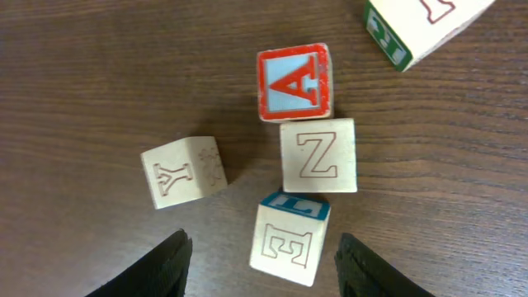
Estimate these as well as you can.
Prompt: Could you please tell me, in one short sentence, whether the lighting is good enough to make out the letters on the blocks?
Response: Yes, the lighting is good enough for letters on the blocks to be made out.

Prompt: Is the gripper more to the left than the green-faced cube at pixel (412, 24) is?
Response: Yes.

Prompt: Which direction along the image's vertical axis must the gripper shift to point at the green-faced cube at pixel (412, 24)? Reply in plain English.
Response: Direction: up.

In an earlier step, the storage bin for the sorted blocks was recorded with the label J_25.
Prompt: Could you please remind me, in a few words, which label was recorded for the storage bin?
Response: The label was J_25.

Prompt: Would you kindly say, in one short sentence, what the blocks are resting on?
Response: The blocks are resting on a brown wooden surface.

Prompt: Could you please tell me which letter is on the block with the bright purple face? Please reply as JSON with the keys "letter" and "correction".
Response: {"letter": "A", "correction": "No block has a bright purple face; the block with the strongly coloured letter face is red, and it shows an A."}

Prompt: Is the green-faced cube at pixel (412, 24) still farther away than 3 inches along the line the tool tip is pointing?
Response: No.

